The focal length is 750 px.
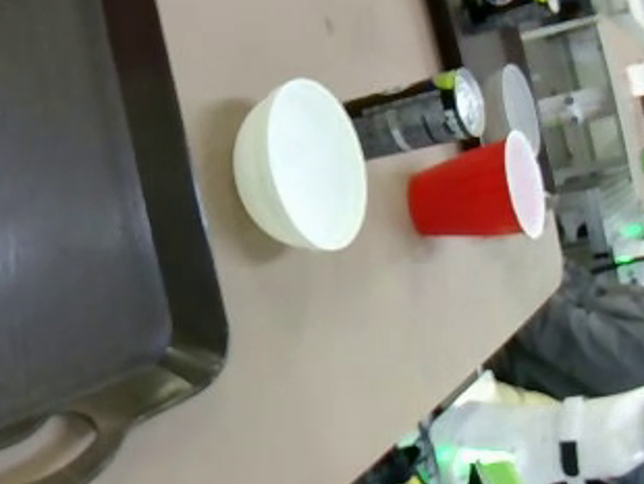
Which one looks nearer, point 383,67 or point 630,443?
point 383,67

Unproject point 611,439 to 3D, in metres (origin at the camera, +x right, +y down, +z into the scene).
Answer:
(0.397, 0.266, 0.953)

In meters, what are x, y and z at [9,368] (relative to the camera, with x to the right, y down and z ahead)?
(-0.147, 0.062, 0.333)

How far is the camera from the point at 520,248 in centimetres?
91.1

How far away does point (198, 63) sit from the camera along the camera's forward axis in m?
0.466

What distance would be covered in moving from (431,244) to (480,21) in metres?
0.301

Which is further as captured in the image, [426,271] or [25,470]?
[426,271]

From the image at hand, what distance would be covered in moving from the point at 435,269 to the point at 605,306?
111.3 cm

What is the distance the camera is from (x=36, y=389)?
1.129 ft

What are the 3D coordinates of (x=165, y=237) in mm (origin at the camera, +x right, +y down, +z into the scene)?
(-89, -2, 422)

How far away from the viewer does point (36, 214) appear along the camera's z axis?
1.178ft

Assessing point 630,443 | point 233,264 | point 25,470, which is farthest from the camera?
point 630,443

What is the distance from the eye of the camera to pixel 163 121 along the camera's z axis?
412 millimetres

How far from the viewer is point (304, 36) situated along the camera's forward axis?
22.45 inches

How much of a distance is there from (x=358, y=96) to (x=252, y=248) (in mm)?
198

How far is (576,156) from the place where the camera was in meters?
3.372

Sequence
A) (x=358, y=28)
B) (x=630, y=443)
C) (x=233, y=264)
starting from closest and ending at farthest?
(x=233, y=264) < (x=358, y=28) < (x=630, y=443)

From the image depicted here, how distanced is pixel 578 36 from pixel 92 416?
343.6 centimetres

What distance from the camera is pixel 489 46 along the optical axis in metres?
0.882

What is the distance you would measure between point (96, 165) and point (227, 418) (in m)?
0.174

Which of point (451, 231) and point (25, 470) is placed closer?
point (25, 470)

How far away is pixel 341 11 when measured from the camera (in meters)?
0.621

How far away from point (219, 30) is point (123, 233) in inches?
6.51
